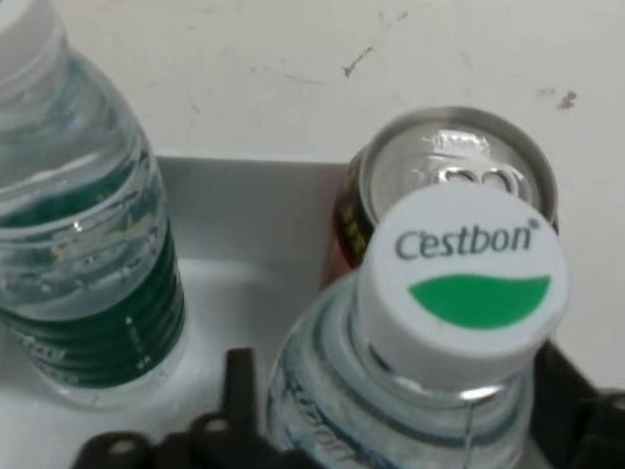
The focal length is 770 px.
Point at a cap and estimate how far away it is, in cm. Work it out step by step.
Location: (464, 274)
Edges: (415, 379), (508, 194)
Size in the image = sqrt((508 - 415)^2 + (379 - 194)^2) = 207 px
Physical size ≈ 3.4 cm
Depth = focal length * physical size / size in the image = 770 * 3.4 / 207 = 12.6 cm
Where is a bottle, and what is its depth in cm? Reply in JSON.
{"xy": [41, 183], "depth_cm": 17.6}
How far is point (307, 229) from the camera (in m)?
0.301
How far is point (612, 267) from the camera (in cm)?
33.7
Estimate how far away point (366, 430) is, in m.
0.152
